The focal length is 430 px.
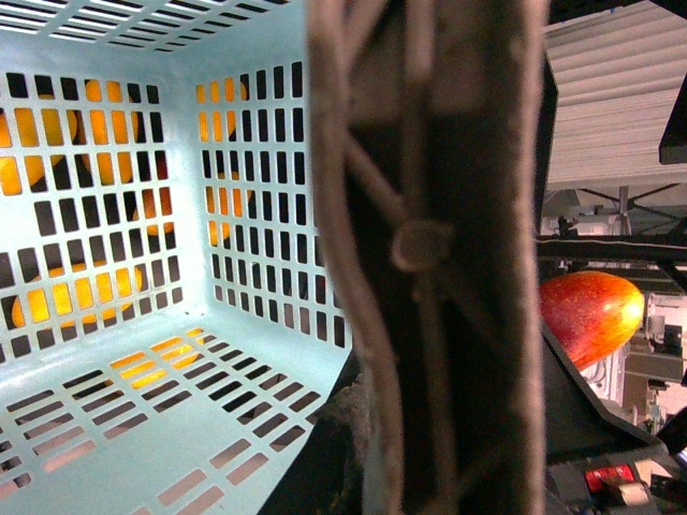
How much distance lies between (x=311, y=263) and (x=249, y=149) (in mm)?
89

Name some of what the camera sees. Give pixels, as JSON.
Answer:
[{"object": "blurred handle", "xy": [428, 258]}, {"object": "mango", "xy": [592, 314]}]

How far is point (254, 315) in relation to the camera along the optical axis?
1.108 feet

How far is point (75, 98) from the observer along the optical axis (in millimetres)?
273

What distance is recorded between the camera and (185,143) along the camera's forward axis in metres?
0.32

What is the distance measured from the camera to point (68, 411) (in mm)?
263

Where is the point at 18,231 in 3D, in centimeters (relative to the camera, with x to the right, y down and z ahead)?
(-20.1, -2.0, 26.3)

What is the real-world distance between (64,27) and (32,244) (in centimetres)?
13.1

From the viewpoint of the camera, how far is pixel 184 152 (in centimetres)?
32.4

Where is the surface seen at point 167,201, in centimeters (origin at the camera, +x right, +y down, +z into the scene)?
(-13.5, -4.8, 32.9)

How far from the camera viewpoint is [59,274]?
0.28 meters

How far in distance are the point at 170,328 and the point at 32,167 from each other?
0.470 feet

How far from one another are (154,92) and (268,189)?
0.11 metres

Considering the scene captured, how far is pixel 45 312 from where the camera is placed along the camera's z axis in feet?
0.93

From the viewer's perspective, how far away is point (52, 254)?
27.8 centimetres
